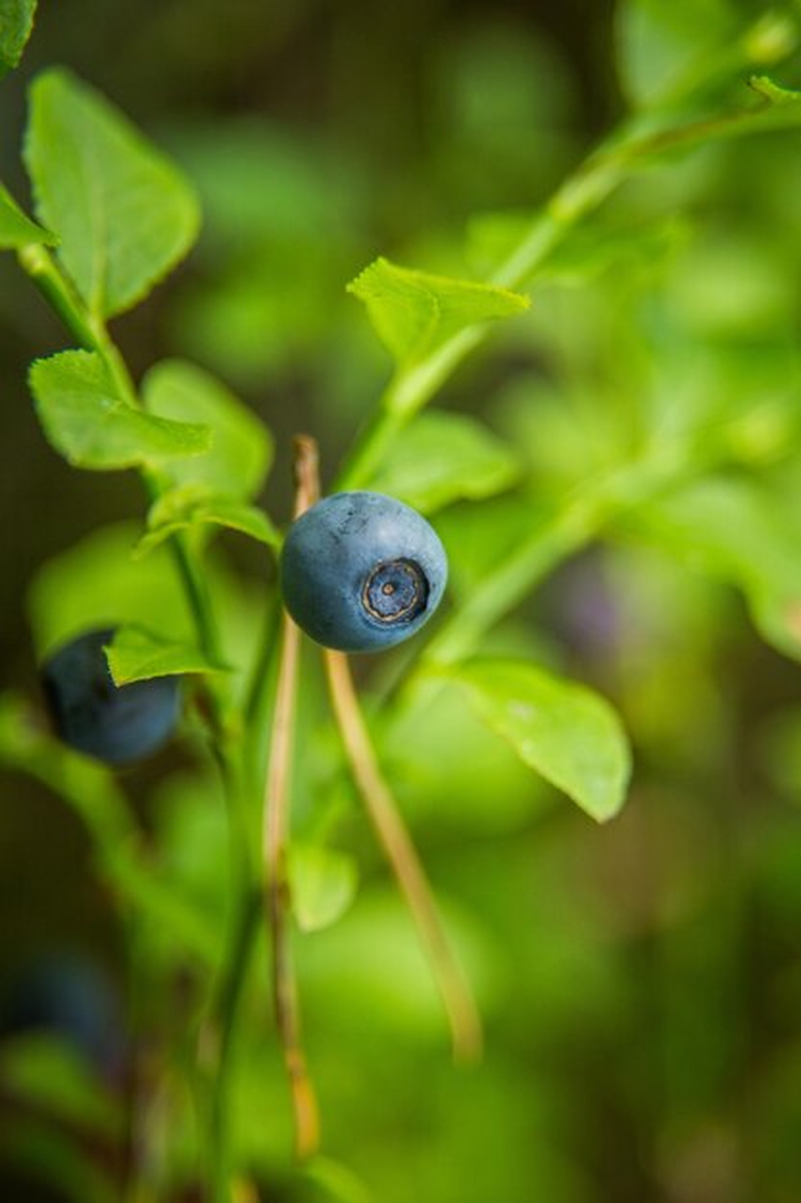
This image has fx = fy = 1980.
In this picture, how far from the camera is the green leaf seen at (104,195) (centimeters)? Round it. 11 centimetres
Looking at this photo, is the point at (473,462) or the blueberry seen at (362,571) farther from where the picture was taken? The point at (473,462)
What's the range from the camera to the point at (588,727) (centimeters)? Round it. 10 centimetres
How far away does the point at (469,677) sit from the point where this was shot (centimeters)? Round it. 11 centimetres
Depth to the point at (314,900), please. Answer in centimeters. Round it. 10 centimetres
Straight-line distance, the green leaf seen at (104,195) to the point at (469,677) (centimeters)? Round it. 3 centimetres
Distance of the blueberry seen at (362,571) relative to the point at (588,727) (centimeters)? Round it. 2 centimetres
